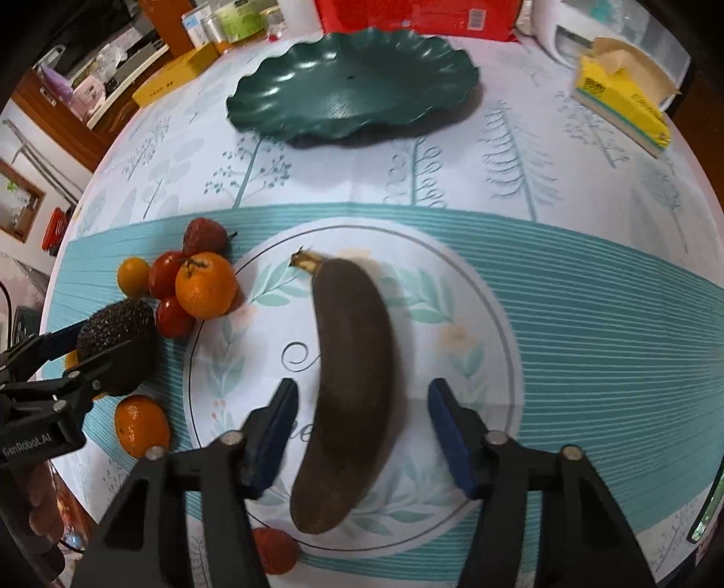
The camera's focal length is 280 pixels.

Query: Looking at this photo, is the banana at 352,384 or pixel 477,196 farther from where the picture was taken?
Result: Pixel 477,196
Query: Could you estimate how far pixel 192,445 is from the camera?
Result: 14.0 cm
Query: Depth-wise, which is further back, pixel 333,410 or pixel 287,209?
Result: Pixel 287,209
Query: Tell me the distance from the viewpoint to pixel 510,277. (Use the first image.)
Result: 13.9 cm
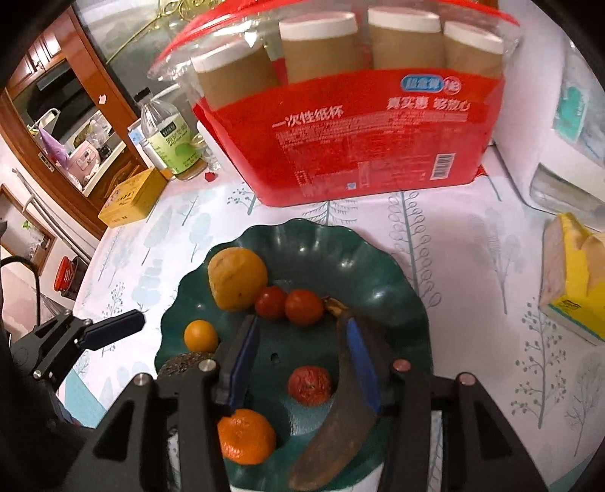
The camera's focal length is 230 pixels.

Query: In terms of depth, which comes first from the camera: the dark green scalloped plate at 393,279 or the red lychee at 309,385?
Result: The red lychee
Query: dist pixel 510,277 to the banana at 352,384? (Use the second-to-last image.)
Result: 10.3 cm
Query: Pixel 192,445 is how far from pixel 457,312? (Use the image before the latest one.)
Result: 18.2 cm
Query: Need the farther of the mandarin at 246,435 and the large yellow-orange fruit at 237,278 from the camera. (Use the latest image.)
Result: The large yellow-orange fruit
